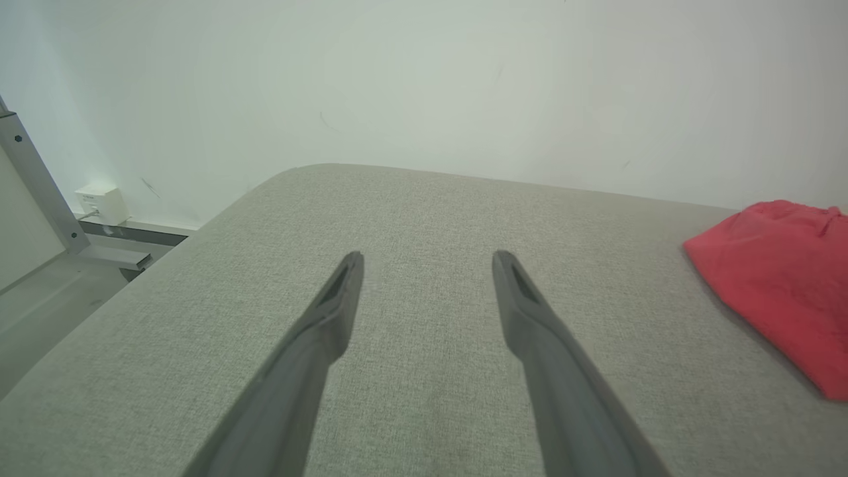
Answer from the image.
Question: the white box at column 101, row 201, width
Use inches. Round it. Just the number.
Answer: 4

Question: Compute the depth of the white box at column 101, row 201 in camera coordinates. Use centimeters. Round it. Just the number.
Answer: 72

